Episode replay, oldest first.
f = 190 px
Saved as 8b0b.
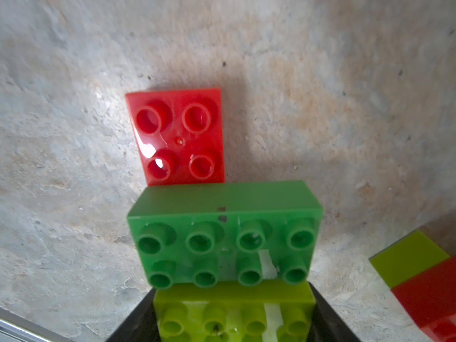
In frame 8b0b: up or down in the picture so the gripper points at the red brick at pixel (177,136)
Up
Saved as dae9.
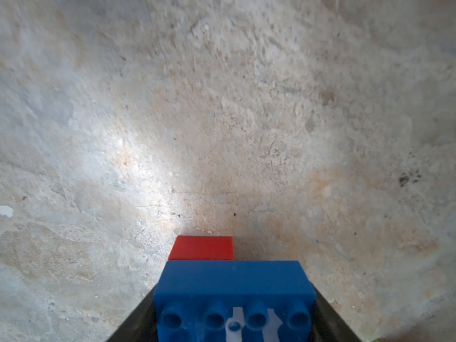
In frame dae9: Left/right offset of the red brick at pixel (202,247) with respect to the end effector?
1.5cm to the left
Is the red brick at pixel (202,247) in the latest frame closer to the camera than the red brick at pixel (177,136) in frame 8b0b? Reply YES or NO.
NO
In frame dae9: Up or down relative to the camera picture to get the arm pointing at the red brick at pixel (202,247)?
Up
